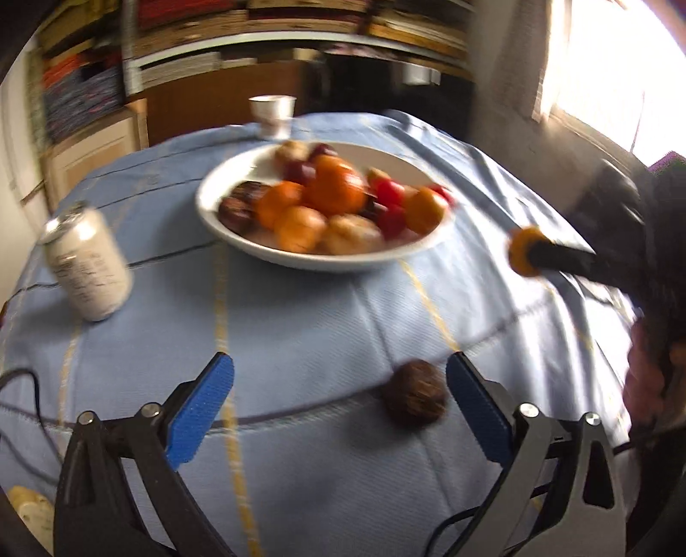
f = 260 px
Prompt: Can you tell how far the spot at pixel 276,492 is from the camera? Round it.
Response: It's roughly 0.10 meters from the lens.

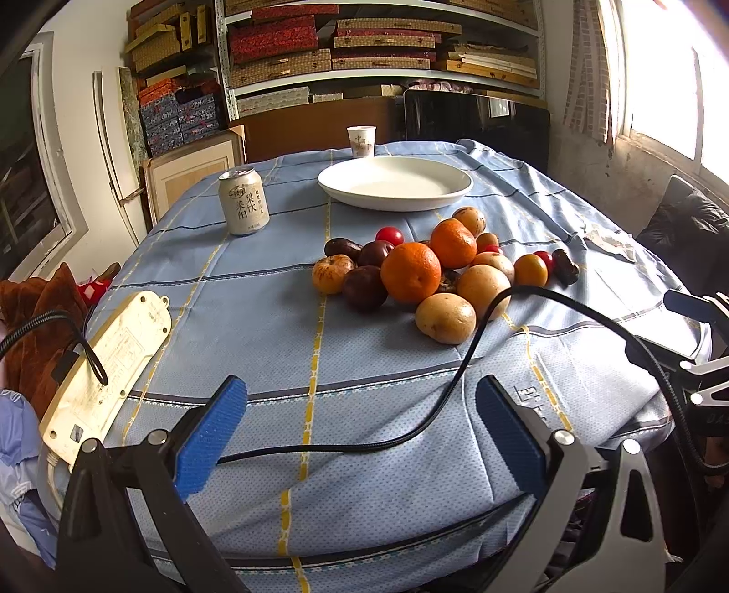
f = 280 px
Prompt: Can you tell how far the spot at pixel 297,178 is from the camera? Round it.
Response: It's roughly 0.56 meters from the lens.

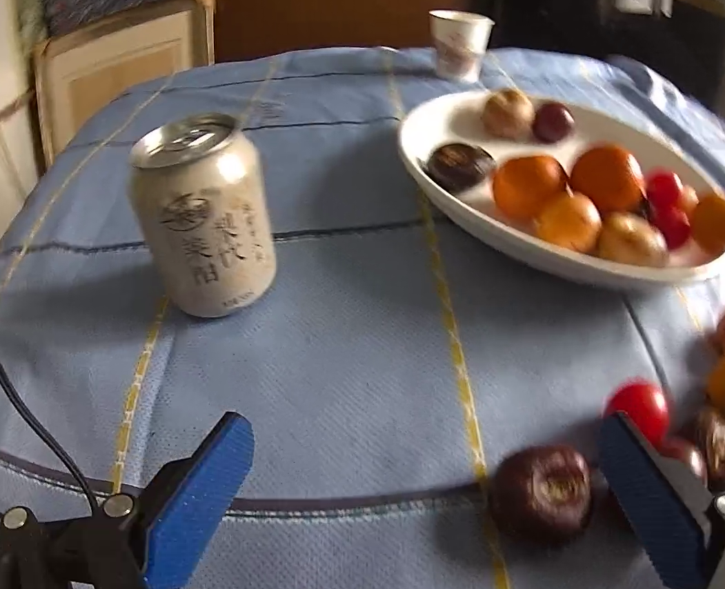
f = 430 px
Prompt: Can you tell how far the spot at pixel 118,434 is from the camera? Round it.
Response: It's roughly 0.17 meters from the lens.

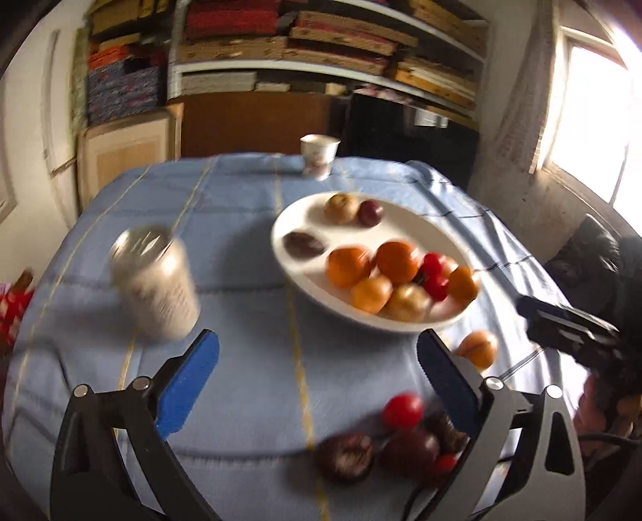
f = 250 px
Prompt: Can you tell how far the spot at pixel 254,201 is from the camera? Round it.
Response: It's roughly 0.39 meters from the lens.

